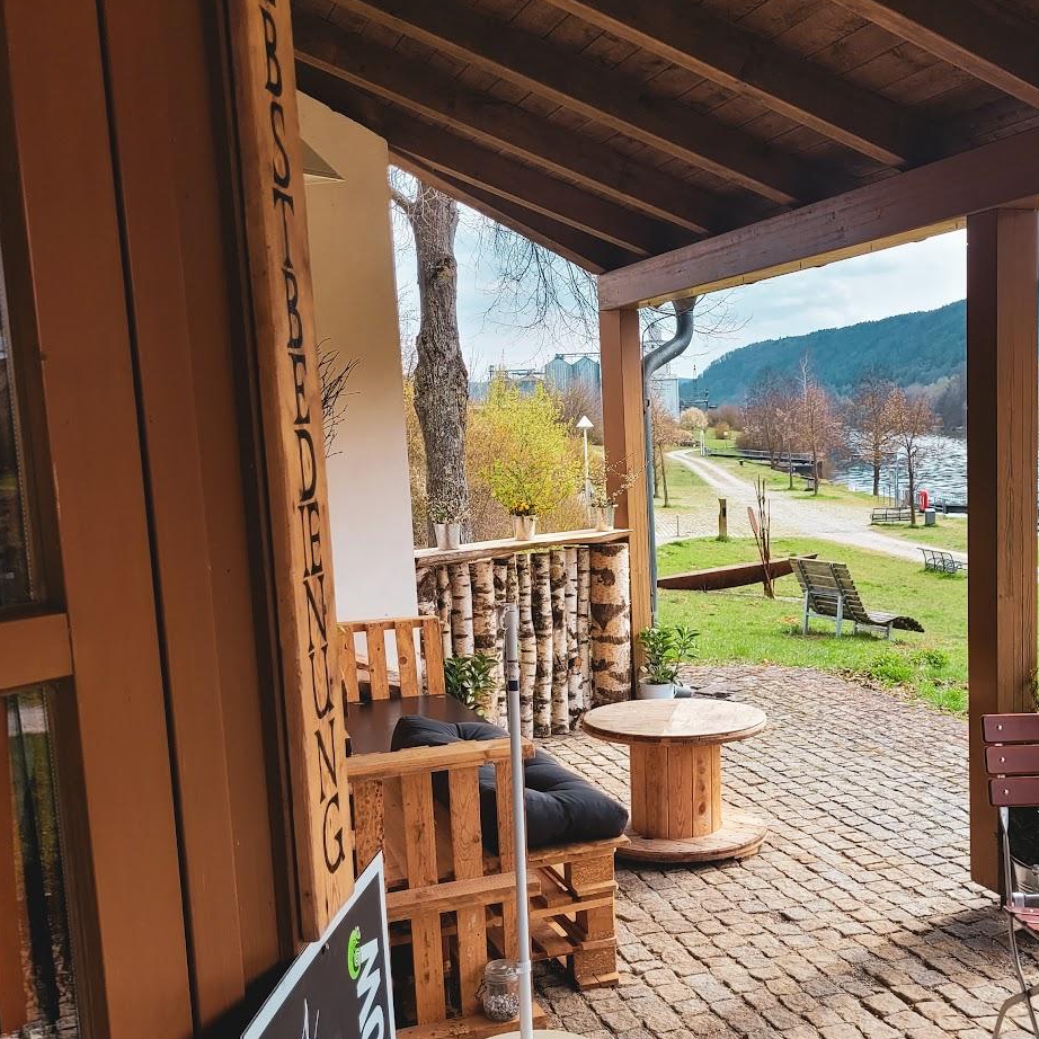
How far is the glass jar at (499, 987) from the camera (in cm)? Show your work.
Edge pixels: (499, 959), (499, 1023)
Physical size ≈ 19.4 cm
Size in the image = 1023 − 959 = 64 px
Focal length ≈ 1090 px
Depth = focal length × physical size / size in the image = 1090 × 19.4 / 64 = 330.4 cm
